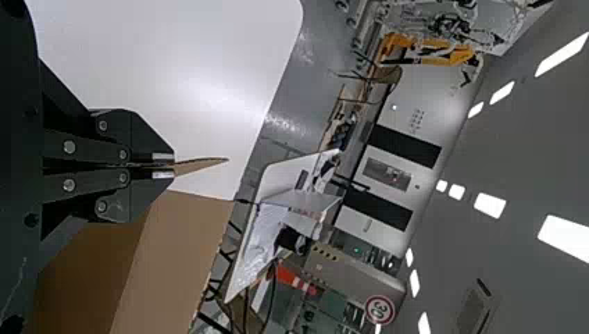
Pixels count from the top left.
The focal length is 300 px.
Query: Camera distance of pixel column 366, row 277?
Result: About 7.54 m
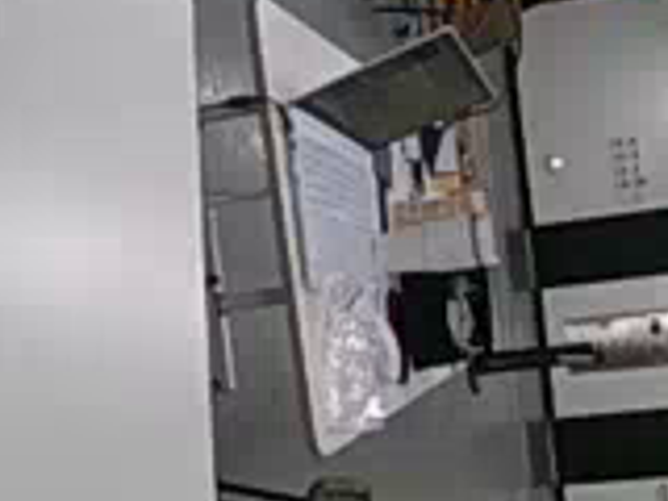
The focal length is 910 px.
Query: Camera distance of pixel column 557, row 31?
Result: About 8.92 m
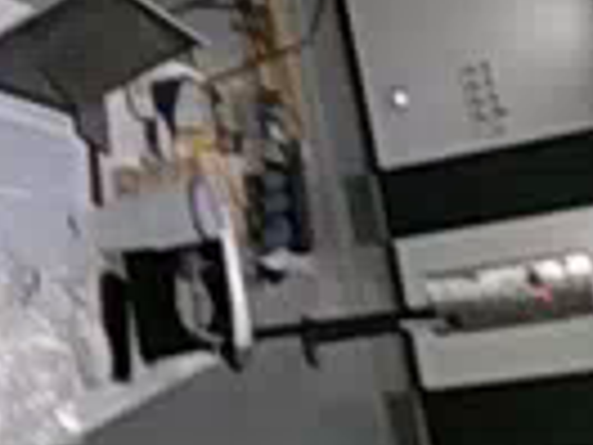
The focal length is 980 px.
Query: Camera distance of pixel column 478, row 406?
Result: About 9.99 m
